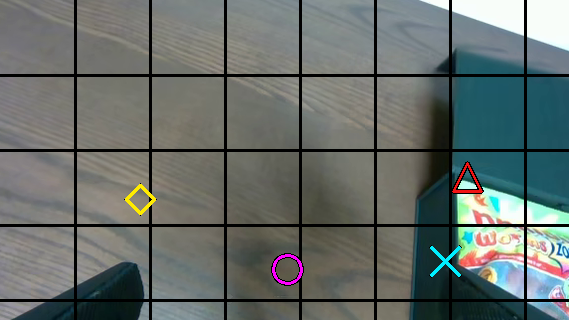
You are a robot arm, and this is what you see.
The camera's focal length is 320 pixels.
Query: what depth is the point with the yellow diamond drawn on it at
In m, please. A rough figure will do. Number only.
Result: 0.36
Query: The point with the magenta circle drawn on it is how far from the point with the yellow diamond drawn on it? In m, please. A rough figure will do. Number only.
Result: 0.18
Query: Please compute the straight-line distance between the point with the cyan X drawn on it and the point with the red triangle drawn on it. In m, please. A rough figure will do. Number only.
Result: 0.09
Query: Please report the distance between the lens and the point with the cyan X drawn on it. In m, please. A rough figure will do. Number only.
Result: 0.31
